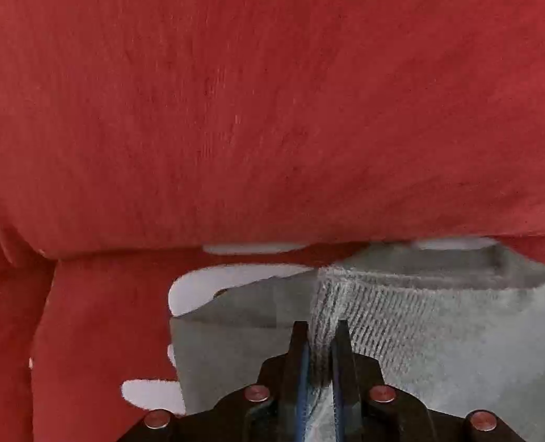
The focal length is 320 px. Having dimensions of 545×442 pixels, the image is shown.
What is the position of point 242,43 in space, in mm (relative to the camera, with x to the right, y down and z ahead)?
(-15, -77, 124)

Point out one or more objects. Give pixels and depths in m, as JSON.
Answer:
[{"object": "small grey knit garment", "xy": [503, 361], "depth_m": 0.133}]

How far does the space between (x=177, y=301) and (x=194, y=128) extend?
165 millimetres

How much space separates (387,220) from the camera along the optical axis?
0.700ft

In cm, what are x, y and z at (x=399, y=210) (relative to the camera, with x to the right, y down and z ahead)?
(8.4, -0.8, 20.2)

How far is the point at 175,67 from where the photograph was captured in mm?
129

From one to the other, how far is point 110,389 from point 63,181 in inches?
6.72

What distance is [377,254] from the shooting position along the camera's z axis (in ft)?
0.880

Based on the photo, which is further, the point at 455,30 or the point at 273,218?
the point at 273,218

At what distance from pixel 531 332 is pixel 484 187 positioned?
0.320 ft

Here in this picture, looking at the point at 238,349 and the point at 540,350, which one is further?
the point at 238,349

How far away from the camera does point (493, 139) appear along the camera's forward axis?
0.481 ft

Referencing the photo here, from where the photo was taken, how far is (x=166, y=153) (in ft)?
0.544

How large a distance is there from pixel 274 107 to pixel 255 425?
129 millimetres

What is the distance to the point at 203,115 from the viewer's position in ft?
0.488

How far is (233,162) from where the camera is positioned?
0.553ft

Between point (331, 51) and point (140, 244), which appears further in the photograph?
point (140, 244)

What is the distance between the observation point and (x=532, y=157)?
5.99 inches
